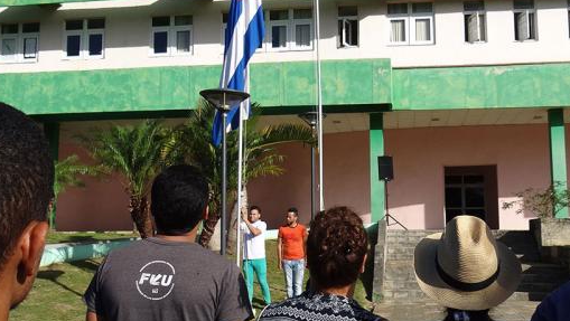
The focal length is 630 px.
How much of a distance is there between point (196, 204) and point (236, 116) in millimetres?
6540

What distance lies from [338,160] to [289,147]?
1.96 metres

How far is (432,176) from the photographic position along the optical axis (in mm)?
21073

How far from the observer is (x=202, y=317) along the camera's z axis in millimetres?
2834

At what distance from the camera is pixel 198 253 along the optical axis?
297 cm

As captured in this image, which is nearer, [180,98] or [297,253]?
[297,253]

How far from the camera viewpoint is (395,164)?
70.0 feet

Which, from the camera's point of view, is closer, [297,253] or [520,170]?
[297,253]

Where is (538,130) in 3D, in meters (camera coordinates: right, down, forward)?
(8.33, -0.99, 20.54)

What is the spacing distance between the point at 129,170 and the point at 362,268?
48.4 feet

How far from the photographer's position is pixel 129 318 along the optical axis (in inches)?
112

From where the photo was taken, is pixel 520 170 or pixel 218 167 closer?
pixel 218 167

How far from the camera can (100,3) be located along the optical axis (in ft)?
67.0

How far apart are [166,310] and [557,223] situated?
1298cm

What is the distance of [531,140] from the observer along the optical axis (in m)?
20.6

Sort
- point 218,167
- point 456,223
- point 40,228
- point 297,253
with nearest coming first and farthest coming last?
point 40,228
point 456,223
point 297,253
point 218,167

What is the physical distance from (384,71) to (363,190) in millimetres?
5203

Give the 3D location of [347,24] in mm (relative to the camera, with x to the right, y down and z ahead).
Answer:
(1923, -4181, 19257)

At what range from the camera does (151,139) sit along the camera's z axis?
17141 millimetres

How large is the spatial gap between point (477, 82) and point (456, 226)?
644 inches

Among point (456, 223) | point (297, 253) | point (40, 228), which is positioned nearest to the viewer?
point (40, 228)

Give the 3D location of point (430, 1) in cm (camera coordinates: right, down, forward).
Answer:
(441, -482, 1896)

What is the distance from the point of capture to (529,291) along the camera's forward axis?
12483mm
